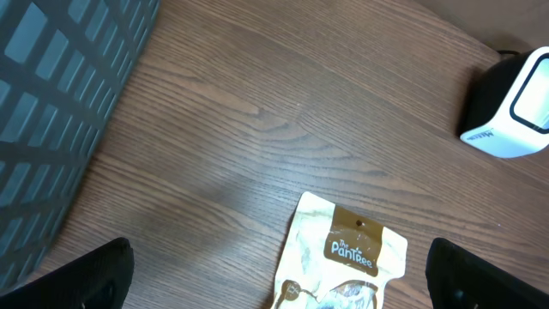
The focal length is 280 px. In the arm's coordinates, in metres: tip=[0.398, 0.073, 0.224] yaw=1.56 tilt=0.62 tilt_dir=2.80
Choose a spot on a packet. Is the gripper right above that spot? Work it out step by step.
Packet: at (344, 254)
Spot straight below the gripper: (227, 208)
Error right in the picture ≈ 0.137 m
Error up in the picture ≈ -0.054 m
Picture right, in the arm's axes = (cos(yaw), sin(yaw)) = (cos(1.56), sin(1.56)) = (0.011, 1.000)
Picture up, in the arm's axes = (-sin(yaw), cos(yaw)) = (-1.000, 0.011)
Move = error right * picture right + error up * picture up = 0.137 * (0.011, 1.000) + (-0.054) * (-1.000, 0.011) = (0.056, 0.136) m
Goal = tip + move = (0.398, 0.073) + (0.056, 0.136) = (0.454, 0.209) m
Distance to move = sqrt(0.056^2 + 0.136^2) = 0.147 m
Lined up (within 0.02 m)? 0.147 >= 0.02, so no
